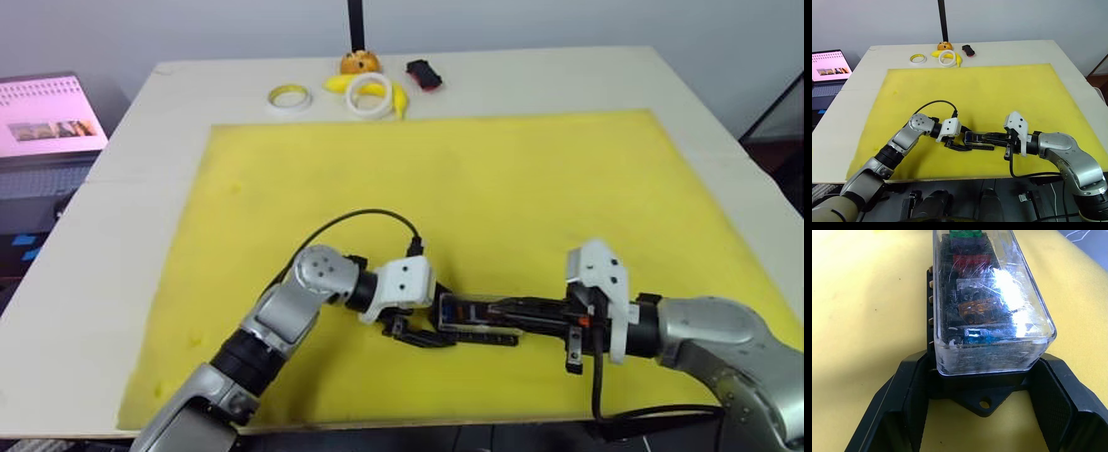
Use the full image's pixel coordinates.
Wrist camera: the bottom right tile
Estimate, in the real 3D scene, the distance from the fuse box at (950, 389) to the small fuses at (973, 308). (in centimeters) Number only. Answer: 4
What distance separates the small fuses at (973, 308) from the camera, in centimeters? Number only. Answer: 7
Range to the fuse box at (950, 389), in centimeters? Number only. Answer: 8
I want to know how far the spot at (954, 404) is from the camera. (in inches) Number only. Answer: 4
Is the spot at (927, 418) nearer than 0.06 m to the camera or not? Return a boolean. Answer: false
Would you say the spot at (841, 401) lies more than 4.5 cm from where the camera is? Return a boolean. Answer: true
